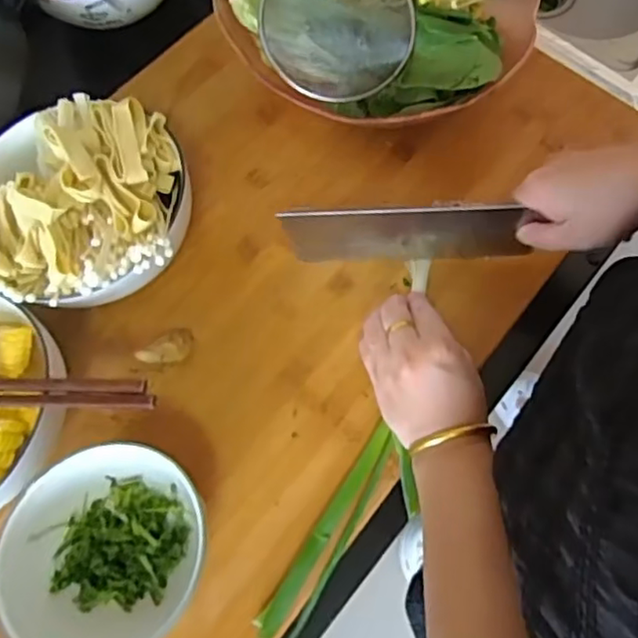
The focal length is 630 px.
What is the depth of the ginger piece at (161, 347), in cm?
44.7
